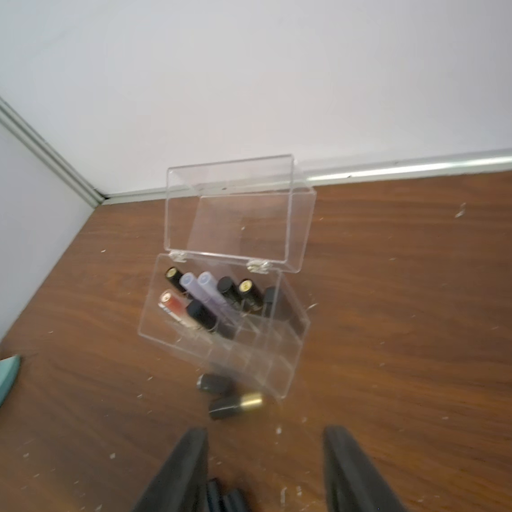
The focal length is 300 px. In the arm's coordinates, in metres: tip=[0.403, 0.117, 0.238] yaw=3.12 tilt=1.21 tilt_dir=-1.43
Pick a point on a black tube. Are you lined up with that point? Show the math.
Black tube: pixel (215, 382)
Spot straight below the gripper: (356, 510)
Offset right in the picture ~ -0.137 m
Offset up in the picture ~ 0.116 m
Picture right, in the arm's axes = (cos(yaw), sin(yaw)) = (cos(3.12), sin(3.12)) = (-1.000, 0.022)
Picture up, in the arm's axes = (-sin(yaw), cos(yaw)) = (-0.022, -1.000)
Move = offset right * picture right + offset up * picture up = -0.137 * (-1.000, 0.022) + 0.116 * (-0.022, -1.000) = (0.134, -0.119) m
New position = tip + move = (0.403, 0.117) + (0.134, -0.119) = (0.537, -0.002) m
Distance to move = sqrt(0.134**2 + (-0.119)**2) = 0.179 m
Lined up (within 0.02 m)? 0.179 >= 0.02, so no
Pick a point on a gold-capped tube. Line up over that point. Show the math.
Gold-capped tube: pixel (232, 405)
Spot straight below the gripper: (356, 510)
Offset right in the picture ~ -0.110 m
Offset up in the picture ~ 0.088 m
Picture right, in the arm's axes = (cos(yaw), sin(yaw)) = (cos(3.12), sin(3.12)) = (-1.000, 0.022)
Picture up, in the arm's axes = (-sin(yaw), cos(yaw)) = (-0.022, -1.000)
Move = offset right * picture right + offset up * picture up = -0.110 * (-1.000, 0.022) + 0.088 * (-0.022, -1.000) = (0.108, -0.090) m
New position = tip + move = (0.403, 0.117) + (0.108, -0.090) = (0.511, 0.027) m
Distance to move = sqrt(0.108**2 + (-0.090)**2) = 0.141 m
Lined up to begin with (within 0.02 m)? 0.141 >= 0.02, so no
